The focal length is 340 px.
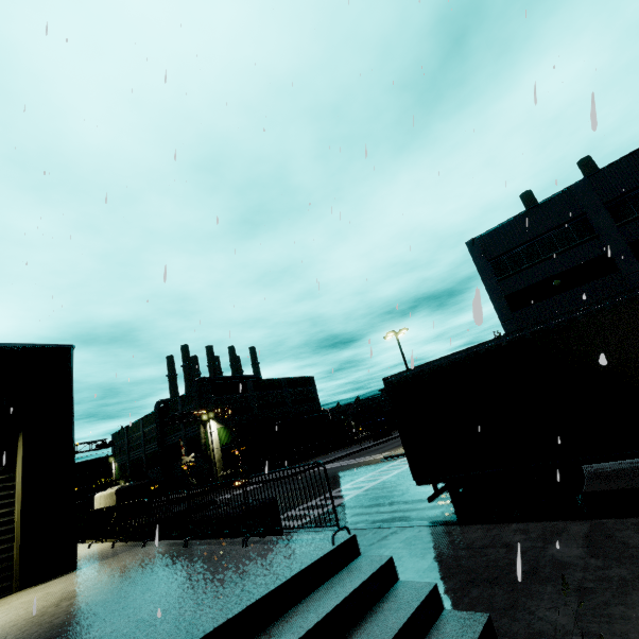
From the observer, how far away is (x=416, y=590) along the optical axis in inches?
147

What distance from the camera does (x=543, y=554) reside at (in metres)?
5.51

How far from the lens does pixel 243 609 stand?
3.19m

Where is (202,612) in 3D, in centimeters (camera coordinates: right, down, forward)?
(-116, 292, 336)

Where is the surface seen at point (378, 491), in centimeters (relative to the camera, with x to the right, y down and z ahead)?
(272, 797, 1544)

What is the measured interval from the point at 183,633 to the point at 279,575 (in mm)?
1066

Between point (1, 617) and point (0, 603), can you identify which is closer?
point (1, 617)

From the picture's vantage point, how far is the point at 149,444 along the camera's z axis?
64388 millimetres

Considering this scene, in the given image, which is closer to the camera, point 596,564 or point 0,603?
point 596,564

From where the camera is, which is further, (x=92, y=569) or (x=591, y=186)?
(x=591, y=186)

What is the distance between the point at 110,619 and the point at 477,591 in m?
4.91

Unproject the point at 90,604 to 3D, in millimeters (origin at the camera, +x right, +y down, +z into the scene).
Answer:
(-3095, 3882, 4630)

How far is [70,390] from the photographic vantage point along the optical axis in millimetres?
8443

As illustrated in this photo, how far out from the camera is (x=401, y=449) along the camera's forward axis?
1130 inches

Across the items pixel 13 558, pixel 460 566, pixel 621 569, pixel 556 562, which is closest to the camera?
pixel 621 569

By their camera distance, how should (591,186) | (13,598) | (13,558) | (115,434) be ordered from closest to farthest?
(13,598)
(13,558)
(591,186)
(115,434)

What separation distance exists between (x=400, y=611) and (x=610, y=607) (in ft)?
8.87

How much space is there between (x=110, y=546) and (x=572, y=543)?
10.9m

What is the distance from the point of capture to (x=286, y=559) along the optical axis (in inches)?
167

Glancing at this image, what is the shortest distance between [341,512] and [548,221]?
25144mm

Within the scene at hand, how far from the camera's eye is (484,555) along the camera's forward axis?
6.04m

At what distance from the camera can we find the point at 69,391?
8.42 meters

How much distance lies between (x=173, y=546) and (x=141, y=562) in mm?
741
